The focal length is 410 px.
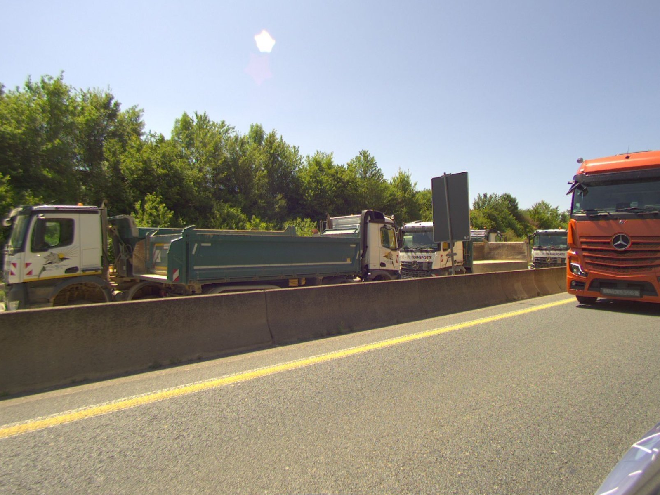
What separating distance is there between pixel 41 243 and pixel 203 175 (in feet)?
83.6

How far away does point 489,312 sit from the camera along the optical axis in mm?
9401

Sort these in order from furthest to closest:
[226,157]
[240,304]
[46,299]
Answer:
[226,157]
[46,299]
[240,304]

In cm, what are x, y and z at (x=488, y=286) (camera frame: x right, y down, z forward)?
(425, 100, 1119)

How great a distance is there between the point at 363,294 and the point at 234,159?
32962mm

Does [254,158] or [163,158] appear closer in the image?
[163,158]

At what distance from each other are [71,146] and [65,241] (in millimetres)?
26800

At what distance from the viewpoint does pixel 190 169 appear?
3353 centimetres

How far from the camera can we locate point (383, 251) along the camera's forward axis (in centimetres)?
1432

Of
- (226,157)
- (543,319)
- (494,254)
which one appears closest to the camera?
(543,319)

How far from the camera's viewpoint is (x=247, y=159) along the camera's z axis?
1572 inches

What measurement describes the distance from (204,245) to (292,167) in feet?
112

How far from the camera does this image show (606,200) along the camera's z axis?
11757 millimetres

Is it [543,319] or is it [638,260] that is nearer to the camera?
[543,319]

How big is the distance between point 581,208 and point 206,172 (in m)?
30.1

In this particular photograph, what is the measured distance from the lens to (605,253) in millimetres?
10009

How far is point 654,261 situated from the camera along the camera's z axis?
30.7 ft

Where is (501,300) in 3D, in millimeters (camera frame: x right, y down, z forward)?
(4671, 1389, 11351)

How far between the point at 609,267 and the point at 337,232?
7.74m

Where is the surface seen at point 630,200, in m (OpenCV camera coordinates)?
(8.13, -1.22, 11.36)

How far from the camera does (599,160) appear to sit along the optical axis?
10417 millimetres

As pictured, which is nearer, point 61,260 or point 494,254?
point 61,260

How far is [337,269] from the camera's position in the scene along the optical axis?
12632mm
